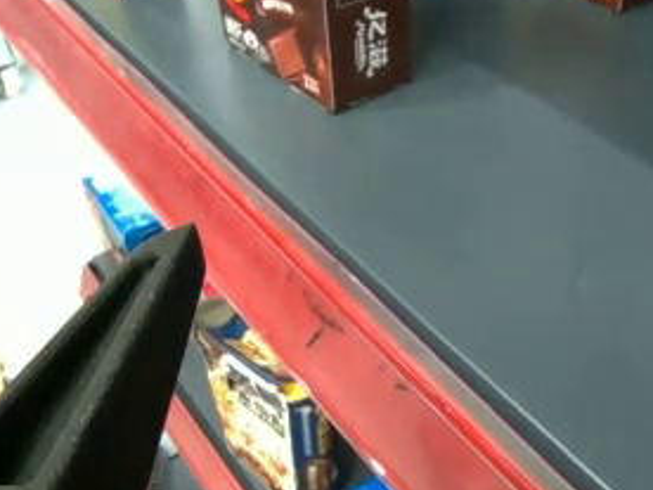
[request] What depth would a depth sensor at the camera report for the surface at (358, 34)? Use centimetres. Format: JSON
[reply] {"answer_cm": 33.9}
[request] What depth would a depth sensor at the camera report for the grey shelf board @ (644, 230)? Use centimetres. Format: JSON
[reply] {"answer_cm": 27.2}
[request] What depth would a depth sensor at the camera report for the surface at (221, 159)? Use centimetres. Format: JSON
[reply] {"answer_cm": 33.5}
[request] What depth would a depth sensor at the camera report for the surface at (647, 424)? Use centimetres. Format: JSON
[reply] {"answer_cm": 21.1}
[request] What depth would a depth sensor at the camera report for the surface at (17, 424)? Use centimetres. Format: JSON
[reply] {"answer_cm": 9.0}
[request] What depth would a depth sensor at the camera report for the surface at (386, 245)? Use centimetres. Format: JSON
[reply] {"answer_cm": 28.2}
[request] Distance, the surface at (17, 424) to the grey shelf board @ (644, 230)? Use centimetres. Format: JSON
[reply] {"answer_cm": 23.7}
[request] What's the range from the camera to the surface at (311, 334)? Use centimetres. Format: JSON
[reply] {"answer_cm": 29.3}
